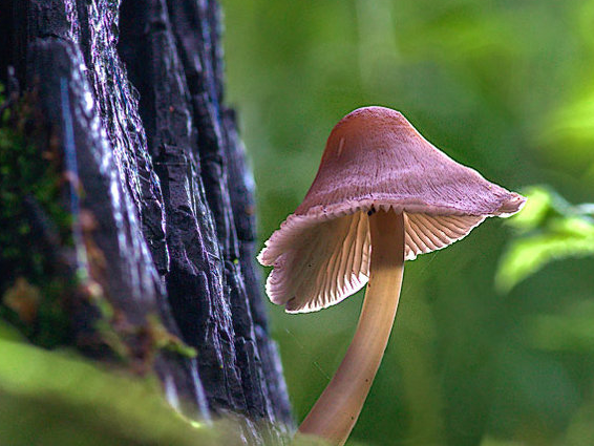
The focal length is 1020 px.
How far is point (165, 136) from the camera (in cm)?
15.8
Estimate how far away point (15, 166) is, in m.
0.116
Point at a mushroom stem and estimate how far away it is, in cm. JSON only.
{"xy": [365, 337], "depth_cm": 15.6}
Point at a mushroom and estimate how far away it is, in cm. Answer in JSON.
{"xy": [370, 240], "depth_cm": 17.3}
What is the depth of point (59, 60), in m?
0.122
